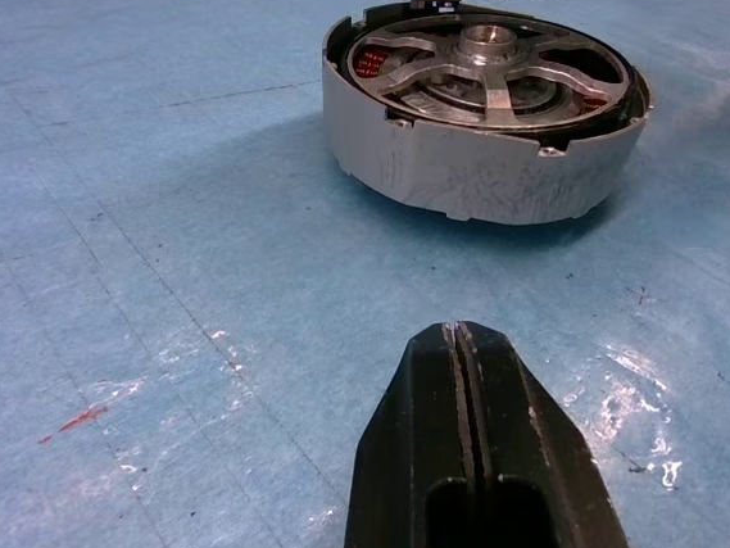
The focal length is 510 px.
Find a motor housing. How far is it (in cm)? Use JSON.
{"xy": [483, 140], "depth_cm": 11.6}
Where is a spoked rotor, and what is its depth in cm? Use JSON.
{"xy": [488, 69], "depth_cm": 14.1}
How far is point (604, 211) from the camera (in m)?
0.155
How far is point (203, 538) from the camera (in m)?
0.084
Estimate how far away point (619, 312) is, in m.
0.127
